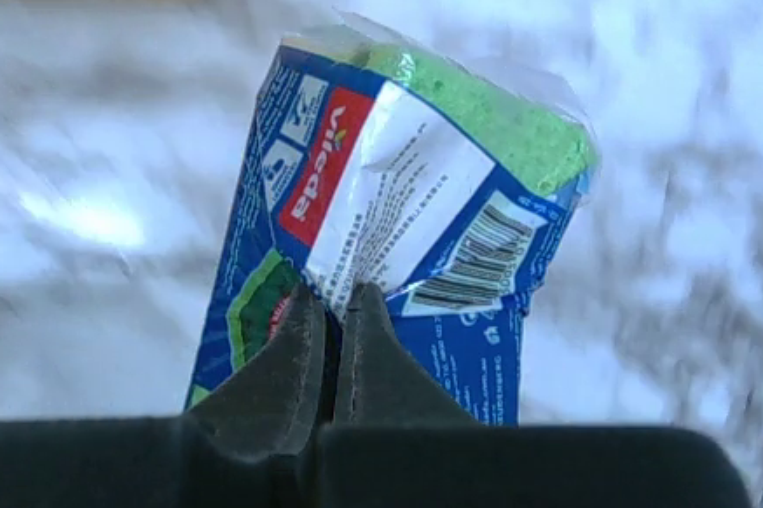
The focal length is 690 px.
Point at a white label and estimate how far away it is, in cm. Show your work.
Pixel: (414, 171)
Edges: (317, 288), (444, 119)
Size in the image = √((444 - 317)² + (288 - 119)²) = 211 px
Actual size ≈ 4.3 cm
Distance from the camera = focal length × actual size / size in the image = 690 × 4.3 / 211 = 14.1 cm
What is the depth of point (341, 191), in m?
0.136
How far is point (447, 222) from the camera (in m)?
0.145
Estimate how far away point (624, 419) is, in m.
0.389
